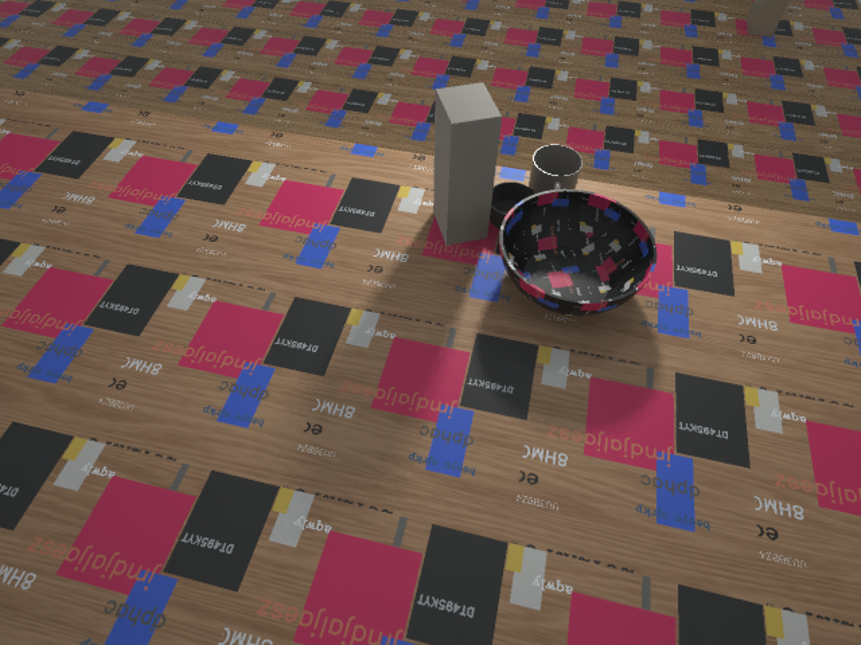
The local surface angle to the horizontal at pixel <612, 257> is 49 degrees.
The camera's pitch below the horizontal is 54 degrees.
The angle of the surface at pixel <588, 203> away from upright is 12 degrees.
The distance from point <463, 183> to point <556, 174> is 244 mm.
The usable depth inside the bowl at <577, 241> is 76 mm.
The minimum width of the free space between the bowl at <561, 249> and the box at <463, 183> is 34 mm.
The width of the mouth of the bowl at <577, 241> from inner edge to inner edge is 206 mm.
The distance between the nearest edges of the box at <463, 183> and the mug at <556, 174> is 93 mm.
